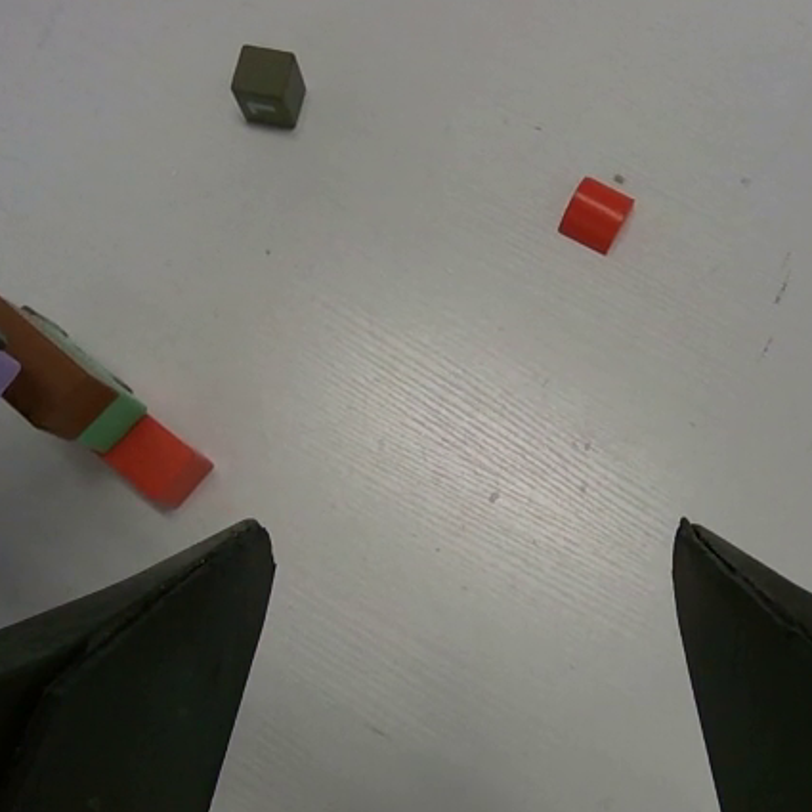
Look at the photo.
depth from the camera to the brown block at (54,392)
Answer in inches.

11.9 inches

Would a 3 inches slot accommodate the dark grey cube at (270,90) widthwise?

yep

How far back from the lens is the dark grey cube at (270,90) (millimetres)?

401 millimetres

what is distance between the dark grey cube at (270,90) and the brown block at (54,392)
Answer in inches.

8.1 inches

